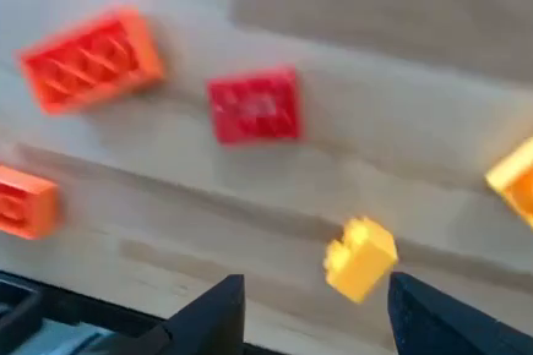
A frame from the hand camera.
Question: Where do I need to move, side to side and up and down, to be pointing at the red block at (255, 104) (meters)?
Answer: left: 0.024 meters and up: 0.041 meters

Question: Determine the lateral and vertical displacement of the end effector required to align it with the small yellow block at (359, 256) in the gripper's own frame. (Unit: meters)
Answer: right: 0.026 meters and down: 0.027 meters

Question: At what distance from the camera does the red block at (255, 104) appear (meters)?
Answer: roughly 0.193 meters

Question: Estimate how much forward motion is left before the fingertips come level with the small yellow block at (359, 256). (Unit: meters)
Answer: roughly 0.079 meters

